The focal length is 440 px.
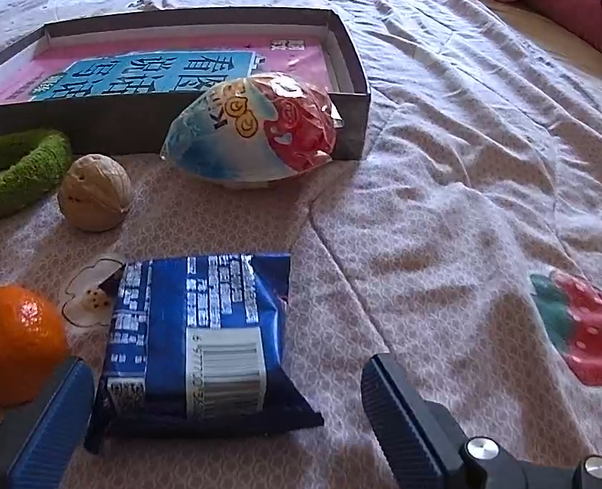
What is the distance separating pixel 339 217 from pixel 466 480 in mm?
134

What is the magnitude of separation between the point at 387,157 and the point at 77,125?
0.170m

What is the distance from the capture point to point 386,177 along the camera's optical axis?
0.704 feet

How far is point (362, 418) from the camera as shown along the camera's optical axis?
0.413 ft

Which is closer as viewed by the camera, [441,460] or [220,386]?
[441,460]

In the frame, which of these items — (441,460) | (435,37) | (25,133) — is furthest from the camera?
(435,37)

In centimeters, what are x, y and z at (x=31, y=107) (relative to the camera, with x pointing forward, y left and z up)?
(20.2, 14.7, 7.8)

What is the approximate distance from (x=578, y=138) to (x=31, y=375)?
34.9cm

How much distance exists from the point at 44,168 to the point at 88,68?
203 mm

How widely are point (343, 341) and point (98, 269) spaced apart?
3.83 inches

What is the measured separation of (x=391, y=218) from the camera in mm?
192

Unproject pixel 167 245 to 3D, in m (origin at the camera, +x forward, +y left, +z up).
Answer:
(0.171, 0.053, 0.000)

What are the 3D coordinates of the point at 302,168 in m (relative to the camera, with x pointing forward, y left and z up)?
(0.178, -0.001, 0.031)

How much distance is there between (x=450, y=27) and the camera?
0.474 meters

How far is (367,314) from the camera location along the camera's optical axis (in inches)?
6.10

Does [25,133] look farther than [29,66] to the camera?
No

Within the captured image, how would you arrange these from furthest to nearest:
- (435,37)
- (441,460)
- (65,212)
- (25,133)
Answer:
(435,37) → (25,133) → (65,212) → (441,460)

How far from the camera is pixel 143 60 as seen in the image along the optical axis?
1.085ft

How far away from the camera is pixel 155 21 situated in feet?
1.235

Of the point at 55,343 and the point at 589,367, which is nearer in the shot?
the point at 55,343

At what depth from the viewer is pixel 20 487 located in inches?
2.29

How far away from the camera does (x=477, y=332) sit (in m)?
0.147
